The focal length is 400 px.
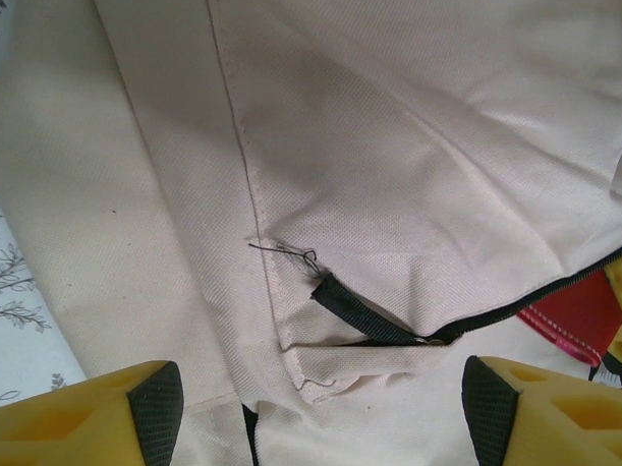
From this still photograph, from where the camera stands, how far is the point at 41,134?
0.472 feet

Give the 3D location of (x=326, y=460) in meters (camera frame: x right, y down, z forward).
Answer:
(0.008, 0.112, 0.195)

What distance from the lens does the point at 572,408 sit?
0.070 metres

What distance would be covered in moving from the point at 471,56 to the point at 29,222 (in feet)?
0.568

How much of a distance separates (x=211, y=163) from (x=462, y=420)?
226mm

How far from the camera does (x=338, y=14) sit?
12.5 cm

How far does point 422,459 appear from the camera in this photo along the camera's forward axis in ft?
0.763

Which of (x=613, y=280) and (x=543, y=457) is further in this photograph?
(x=613, y=280)

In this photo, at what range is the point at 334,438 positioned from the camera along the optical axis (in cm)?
18.8

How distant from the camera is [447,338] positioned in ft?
0.524

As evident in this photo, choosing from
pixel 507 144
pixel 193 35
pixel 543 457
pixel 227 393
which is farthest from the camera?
pixel 227 393

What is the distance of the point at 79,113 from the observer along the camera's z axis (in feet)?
0.455

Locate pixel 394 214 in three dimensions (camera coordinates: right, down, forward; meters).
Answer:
(0.029, -0.007, 0.137)

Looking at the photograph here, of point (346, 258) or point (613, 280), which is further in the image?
point (613, 280)

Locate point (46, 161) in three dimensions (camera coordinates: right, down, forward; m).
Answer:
(-0.098, -0.027, 0.146)

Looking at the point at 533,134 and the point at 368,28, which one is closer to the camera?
the point at 368,28

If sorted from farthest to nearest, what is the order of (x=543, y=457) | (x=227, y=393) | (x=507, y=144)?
(x=227, y=393) > (x=507, y=144) > (x=543, y=457)

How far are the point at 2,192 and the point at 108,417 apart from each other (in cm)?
11.9

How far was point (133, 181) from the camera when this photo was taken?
0.144 metres

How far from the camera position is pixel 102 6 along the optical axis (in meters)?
0.124

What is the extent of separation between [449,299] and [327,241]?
0.055 meters

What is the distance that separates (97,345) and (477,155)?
16.8cm
